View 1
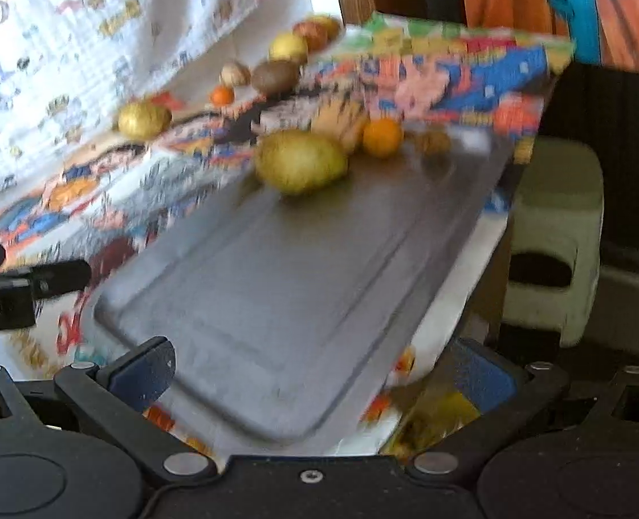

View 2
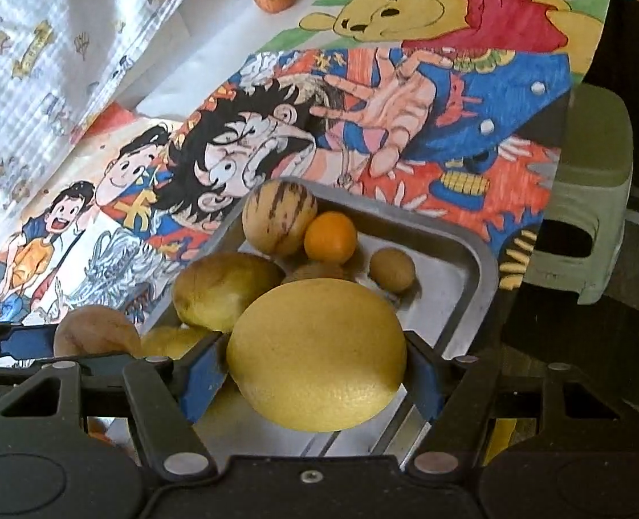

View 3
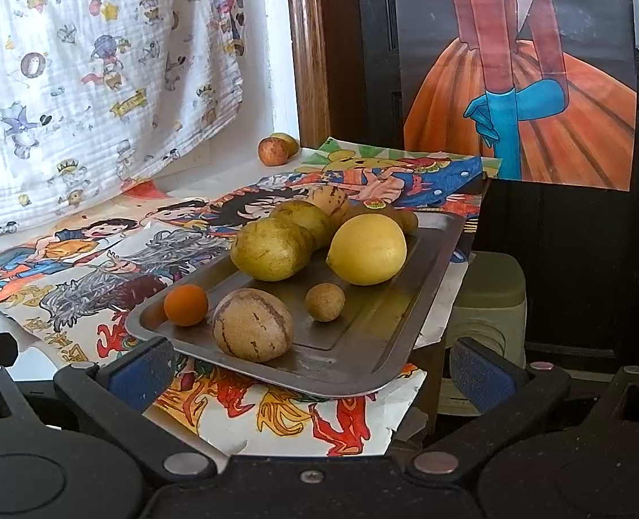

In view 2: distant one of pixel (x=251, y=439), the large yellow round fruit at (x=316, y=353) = pixel (x=251, y=439)
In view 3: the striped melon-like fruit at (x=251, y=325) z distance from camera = 242 millimetres
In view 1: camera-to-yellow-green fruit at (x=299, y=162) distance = 297 millimetres
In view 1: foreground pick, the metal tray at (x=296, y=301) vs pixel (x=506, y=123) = the metal tray at (x=296, y=301)
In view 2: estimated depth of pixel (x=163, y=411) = 70 millimetres
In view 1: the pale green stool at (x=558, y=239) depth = 697 millimetres
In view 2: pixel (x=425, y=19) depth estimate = 409 millimetres
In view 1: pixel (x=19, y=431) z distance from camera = 52 millimetres
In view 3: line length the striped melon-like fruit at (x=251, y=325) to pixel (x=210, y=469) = 188 millimetres
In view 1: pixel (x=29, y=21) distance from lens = 353 millimetres
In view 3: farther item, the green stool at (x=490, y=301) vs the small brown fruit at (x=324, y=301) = the green stool
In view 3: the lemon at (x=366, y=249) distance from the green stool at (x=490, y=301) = 593 millimetres
